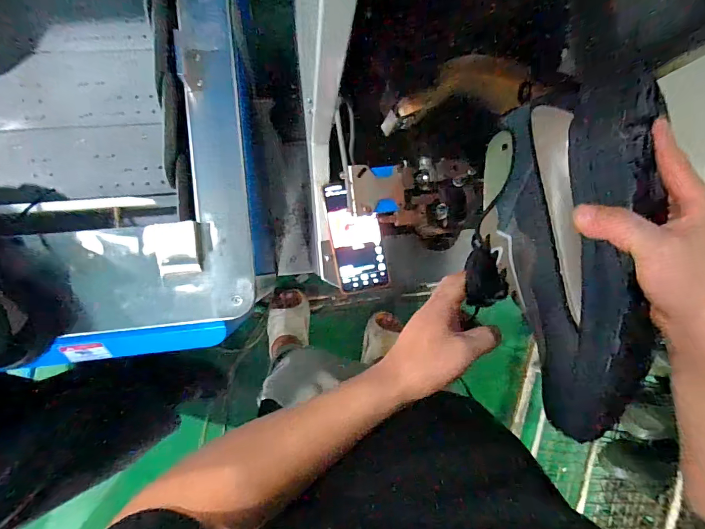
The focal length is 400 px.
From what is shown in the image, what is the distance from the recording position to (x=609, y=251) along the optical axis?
1.039ft

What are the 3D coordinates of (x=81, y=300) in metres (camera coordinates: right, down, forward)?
(-0.467, 0.062, 0.684)

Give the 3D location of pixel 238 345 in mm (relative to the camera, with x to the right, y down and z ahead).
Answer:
(-360, 255, 1248)

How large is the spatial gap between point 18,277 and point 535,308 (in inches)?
30.58

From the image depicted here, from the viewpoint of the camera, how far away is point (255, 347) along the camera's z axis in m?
1.28

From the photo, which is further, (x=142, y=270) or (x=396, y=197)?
(x=142, y=270)

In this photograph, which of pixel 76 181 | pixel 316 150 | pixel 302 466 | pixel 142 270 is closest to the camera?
pixel 302 466

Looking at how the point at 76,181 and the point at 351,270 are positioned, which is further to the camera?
the point at 76,181

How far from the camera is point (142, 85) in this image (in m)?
0.68

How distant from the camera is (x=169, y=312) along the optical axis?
635 mm

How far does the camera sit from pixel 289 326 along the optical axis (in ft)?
4.39

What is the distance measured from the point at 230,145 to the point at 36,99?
1.186ft

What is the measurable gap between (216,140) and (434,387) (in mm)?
517

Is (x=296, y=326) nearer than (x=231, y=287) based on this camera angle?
No

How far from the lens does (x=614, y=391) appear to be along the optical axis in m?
0.31

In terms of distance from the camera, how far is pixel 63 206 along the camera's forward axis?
2.075 feet

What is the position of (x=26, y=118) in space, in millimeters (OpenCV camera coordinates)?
(-562, -252, 684)

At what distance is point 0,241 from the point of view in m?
0.62

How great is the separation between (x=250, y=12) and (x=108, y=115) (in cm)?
49.3

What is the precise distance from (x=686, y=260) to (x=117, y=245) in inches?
27.44

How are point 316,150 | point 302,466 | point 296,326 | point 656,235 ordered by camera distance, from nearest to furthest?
1. point 656,235
2. point 302,466
3. point 316,150
4. point 296,326

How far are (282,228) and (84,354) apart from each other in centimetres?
65.8

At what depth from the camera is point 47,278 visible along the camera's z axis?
2.231ft
